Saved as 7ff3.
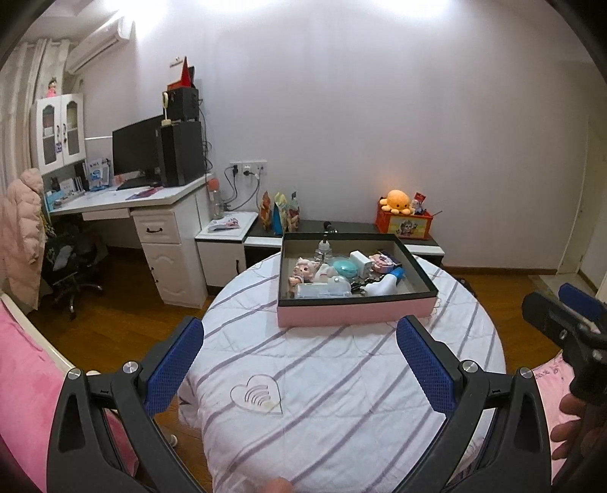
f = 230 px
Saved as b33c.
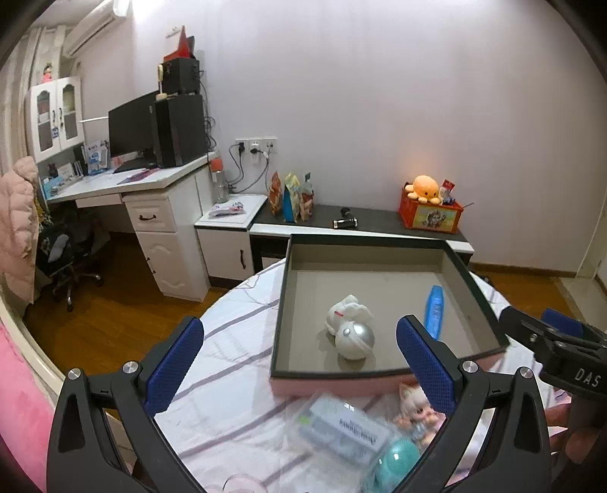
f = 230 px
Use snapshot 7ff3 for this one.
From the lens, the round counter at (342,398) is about 10.0in away.
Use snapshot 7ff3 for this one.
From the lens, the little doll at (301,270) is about 17.5in away.
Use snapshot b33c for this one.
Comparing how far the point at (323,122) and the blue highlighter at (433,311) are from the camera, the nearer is the blue highlighter at (433,311).
